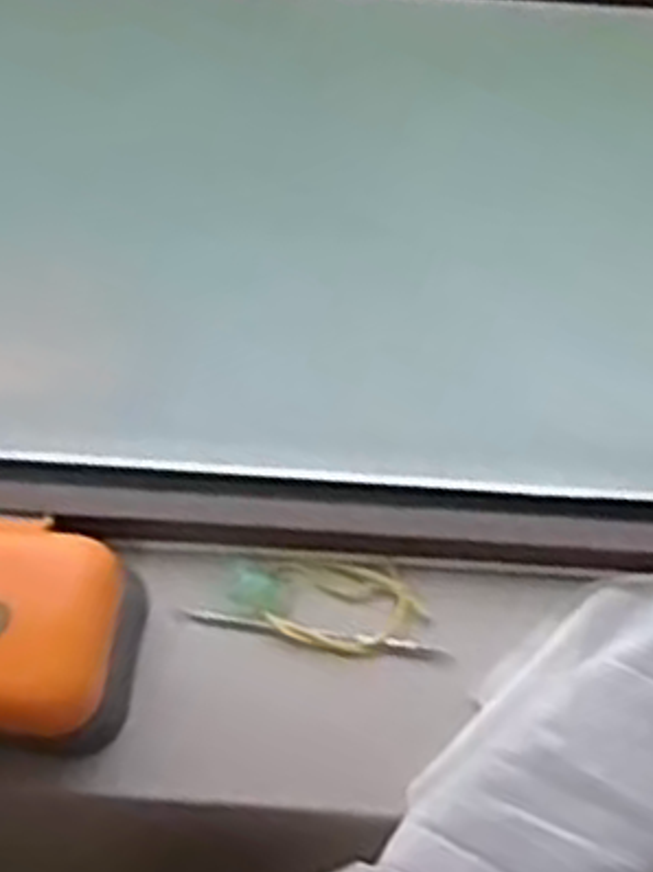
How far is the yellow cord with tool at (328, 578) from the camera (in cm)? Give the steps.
Opposite edges: (181, 611), (445, 655)
True span parallel to the image plane ≈ 10.8 cm
Apparent span = √((445 − 181)² + (655 − 611)²) = 268 px
Focal length ≈ 1500 px
Distance = focal length × true span / apparent span = 1500 × 10.8 / 268 = 60.4 cm
